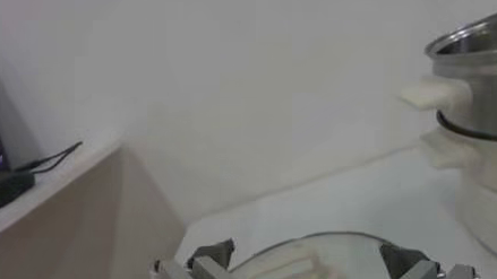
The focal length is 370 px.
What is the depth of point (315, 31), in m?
0.637
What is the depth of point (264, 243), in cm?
56.6
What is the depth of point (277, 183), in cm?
72.8
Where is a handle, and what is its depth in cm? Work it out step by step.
Position in the image: (442, 94)
Edges: (401, 92), (471, 95)
Apparent size = √((471 − 401)² + (95 − 92)²) = 70 px
True size ≈ 6.4 cm
Depth = focal length × true size ÷ apparent size = 370 × 6.4 ÷ 70 = 33.8 cm
